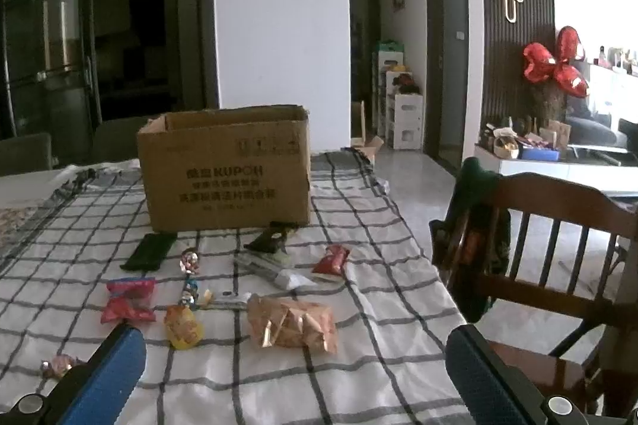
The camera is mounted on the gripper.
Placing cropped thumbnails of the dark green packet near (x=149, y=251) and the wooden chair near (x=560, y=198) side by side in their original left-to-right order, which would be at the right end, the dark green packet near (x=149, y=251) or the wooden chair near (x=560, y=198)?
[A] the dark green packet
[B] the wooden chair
[B]
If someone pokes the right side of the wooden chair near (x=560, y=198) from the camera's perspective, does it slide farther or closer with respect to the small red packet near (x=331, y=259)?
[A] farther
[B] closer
[B]
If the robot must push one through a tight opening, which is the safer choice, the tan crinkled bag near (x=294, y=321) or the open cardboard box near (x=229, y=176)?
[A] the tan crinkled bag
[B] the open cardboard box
[A]
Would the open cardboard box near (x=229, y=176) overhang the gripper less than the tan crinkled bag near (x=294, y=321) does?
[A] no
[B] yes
[A]
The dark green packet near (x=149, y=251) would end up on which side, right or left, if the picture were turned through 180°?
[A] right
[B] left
[A]
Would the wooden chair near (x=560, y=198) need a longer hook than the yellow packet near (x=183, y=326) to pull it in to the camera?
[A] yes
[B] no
[A]
